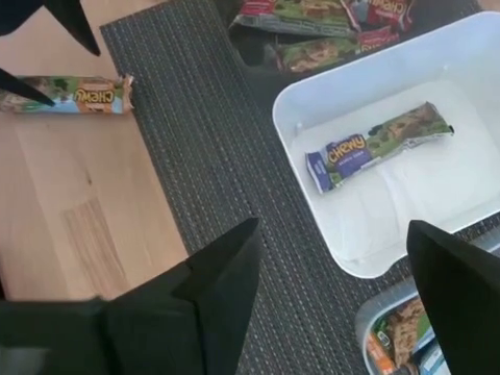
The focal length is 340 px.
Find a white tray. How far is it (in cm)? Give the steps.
Position in the image: (454, 180)
Opposite edges: (391, 47), (474, 222)
Apparent size = √((474 - 391)² + (222 - 47)²) = 194 px
Physical size ≈ 15.8 cm
Depth = focal length × physical size / apparent size = 340 × 15.8 / 194 = 27.7 cm
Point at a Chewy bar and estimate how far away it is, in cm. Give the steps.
Position in the image: (348, 155)
Opposite edges: (312, 175), (440, 116)
Apparent size = √((440 - 312)² + (175 - 116)²) = 141 px
Physical size ≈ 12.2 cm
Depth = focal length × physical size / apparent size = 340 × 12.2 / 141 = 29.4 cm
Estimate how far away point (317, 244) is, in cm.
29.0
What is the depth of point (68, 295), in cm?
27.7
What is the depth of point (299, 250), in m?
0.289
